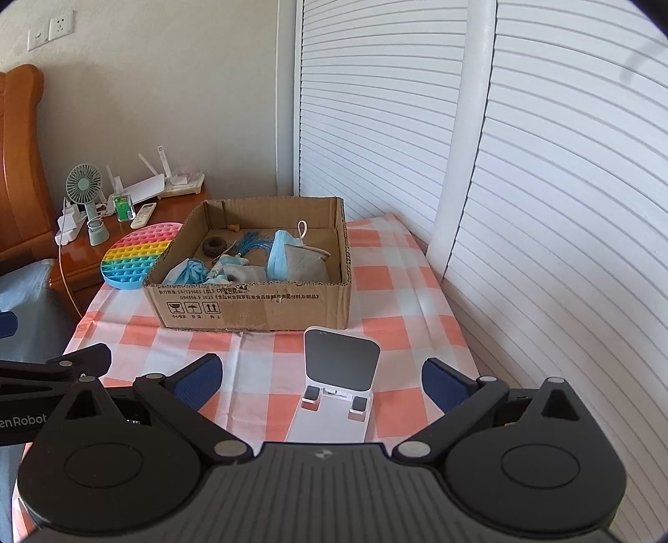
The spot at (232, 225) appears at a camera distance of 55.7 cm.
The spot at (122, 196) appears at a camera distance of 70.3 cm.
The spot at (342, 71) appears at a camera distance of 64.8 cm.
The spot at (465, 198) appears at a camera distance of 41.6 cm.
